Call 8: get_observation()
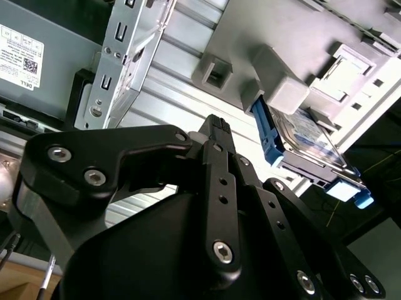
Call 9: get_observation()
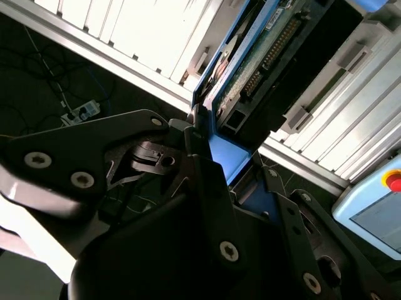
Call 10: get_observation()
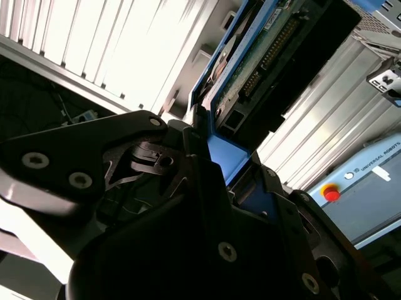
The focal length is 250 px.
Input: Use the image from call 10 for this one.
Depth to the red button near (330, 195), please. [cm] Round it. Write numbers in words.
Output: fifty centimetres
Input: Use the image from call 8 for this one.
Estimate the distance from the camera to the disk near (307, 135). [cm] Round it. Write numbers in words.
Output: twenty-eight centimetres
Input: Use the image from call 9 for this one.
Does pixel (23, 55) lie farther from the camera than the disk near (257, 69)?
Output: yes
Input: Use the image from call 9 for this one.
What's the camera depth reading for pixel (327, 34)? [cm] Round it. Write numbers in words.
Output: ten centimetres
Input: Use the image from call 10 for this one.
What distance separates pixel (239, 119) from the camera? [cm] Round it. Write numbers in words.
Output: thirteen centimetres
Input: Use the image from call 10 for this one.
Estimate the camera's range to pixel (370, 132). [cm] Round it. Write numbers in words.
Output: forty-nine centimetres
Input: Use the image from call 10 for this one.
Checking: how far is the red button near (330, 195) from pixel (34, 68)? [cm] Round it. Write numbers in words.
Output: sixty-three centimetres
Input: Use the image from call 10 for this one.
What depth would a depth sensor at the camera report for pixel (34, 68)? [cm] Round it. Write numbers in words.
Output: forty-six centimetres
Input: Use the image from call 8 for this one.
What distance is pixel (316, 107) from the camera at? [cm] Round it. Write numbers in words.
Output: thirty-six centimetres
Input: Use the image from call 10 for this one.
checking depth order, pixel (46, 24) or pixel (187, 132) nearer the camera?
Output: pixel (187, 132)
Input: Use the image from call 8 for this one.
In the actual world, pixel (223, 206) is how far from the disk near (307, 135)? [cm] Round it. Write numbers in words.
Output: twenty-three centimetres
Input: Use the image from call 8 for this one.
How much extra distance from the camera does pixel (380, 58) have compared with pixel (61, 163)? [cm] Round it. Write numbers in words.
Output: twenty-four centimetres
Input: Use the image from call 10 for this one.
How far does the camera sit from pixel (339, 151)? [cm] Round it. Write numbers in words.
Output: fifty-one centimetres
